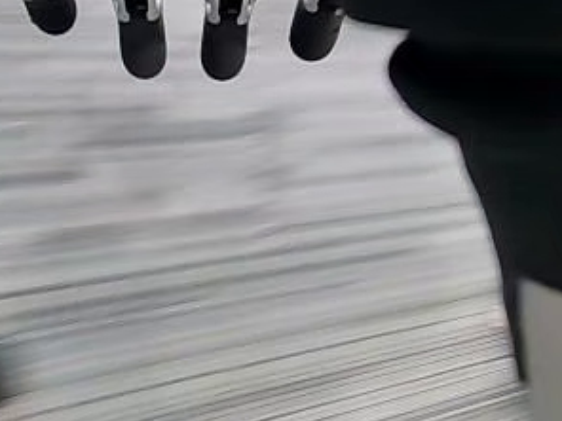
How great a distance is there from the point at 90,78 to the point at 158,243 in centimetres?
17.5

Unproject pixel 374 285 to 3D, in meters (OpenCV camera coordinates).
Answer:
(0.105, 0.085, 0.714)

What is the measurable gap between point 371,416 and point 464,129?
68.3 cm

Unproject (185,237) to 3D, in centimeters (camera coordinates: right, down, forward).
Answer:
(-9.6, 2.8, 59.1)

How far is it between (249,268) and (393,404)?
0.243 meters

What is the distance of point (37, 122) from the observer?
0.516 meters

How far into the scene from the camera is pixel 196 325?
59.6cm

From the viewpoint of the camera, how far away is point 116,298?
1.819 ft

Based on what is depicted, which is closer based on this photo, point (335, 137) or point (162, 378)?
point (162, 378)

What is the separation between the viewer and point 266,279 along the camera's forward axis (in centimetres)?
63.9

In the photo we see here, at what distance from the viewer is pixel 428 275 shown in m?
0.755

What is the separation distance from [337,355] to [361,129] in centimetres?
25.7

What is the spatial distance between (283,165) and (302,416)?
266 millimetres

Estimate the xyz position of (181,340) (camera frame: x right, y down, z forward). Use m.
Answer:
(-0.099, 0.128, 0.589)

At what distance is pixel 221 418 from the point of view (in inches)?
23.99

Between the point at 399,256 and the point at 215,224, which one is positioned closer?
the point at 215,224

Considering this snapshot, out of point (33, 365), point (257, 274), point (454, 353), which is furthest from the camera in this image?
point (454, 353)

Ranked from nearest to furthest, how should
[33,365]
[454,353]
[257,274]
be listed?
[33,365] < [257,274] < [454,353]

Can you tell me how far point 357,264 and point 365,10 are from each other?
64.6 centimetres

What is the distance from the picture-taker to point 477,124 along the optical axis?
0.068m

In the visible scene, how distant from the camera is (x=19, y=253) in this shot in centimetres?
51.0

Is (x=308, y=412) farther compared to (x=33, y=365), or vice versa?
(x=308, y=412)

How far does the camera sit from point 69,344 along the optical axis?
53.2cm
